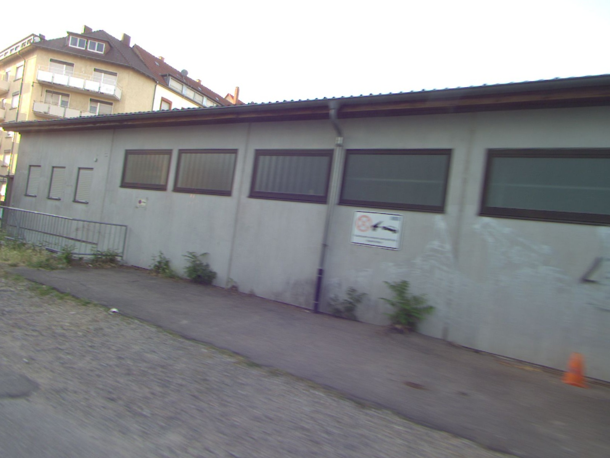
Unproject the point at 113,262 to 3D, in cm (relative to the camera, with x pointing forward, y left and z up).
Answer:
(932, 489, -82)

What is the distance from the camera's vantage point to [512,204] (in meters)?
5.86

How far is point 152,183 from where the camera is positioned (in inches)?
384

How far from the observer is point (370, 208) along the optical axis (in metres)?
6.85

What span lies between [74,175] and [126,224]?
304 cm

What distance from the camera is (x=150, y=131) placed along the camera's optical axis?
986cm

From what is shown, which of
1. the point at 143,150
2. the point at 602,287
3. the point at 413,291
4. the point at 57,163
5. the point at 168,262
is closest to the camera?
the point at 602,287

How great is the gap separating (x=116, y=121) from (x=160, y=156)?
64.4 inches

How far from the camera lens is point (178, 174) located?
926 centimetres

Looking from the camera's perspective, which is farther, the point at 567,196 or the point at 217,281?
the point at 217,281

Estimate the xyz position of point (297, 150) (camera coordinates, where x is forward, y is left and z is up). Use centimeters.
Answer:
(774, 15, 153)

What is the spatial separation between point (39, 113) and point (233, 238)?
1375 inches

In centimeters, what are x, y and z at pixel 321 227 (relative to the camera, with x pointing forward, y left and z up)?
(725, -30, 2)

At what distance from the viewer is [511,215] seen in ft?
19.2

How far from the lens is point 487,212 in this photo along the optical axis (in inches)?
236

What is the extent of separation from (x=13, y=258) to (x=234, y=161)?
199 inches

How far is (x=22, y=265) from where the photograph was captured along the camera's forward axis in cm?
766

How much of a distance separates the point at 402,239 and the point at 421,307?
3.71 ft

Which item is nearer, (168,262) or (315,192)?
(315,192)

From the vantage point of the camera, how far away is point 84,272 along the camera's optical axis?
797 cm

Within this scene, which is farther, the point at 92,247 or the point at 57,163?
the point at 57,163

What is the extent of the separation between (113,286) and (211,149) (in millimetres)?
3691

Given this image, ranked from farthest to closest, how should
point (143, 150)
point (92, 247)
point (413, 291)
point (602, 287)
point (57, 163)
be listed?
point (57, 163) > point (92, 247) > point (143, 150) > point (413, 291) > point (602, 287)
